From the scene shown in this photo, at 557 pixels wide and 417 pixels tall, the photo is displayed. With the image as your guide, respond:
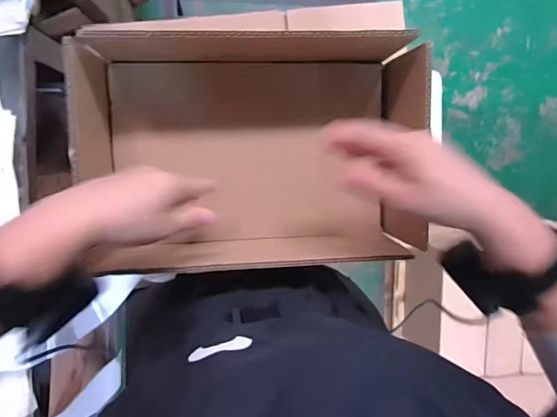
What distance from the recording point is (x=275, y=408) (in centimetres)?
22.4

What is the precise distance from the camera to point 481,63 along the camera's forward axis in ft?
4.347

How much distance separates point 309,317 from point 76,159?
26.1 centimetres

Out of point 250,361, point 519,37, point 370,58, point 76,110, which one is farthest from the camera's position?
point 519,37

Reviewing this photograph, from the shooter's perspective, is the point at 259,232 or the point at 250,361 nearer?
the point at 250,361

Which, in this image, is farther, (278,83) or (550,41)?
(550,41)

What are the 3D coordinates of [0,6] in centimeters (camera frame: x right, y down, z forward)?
(-31.5, -22.9, 47.0)

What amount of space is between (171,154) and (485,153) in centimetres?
120.1

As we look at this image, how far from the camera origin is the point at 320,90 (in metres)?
0.525

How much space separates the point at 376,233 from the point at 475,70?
1053 millimetres

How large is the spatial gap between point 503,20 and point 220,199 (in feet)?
4.357

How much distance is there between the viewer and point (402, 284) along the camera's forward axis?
126.8 cm

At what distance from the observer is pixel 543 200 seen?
1388 millimetres

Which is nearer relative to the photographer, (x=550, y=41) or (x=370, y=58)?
(x=370, y=58)

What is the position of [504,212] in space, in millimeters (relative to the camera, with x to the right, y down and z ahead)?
(173, 3, 319)

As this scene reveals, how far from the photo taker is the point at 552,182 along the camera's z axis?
4.561 feet

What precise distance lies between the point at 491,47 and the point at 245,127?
1.169 meters

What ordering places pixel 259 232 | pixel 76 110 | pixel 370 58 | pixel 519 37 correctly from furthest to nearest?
pixel 519 37 > pixel 259 232 > pixel 370 58 > pixel 76 110

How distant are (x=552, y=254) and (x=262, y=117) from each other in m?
0.354

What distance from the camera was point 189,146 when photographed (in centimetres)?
52.4

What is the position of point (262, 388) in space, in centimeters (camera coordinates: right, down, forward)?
(-0.9, 10.0, 23.9)

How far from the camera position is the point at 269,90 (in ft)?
1.743

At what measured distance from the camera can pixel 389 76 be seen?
1.668ft
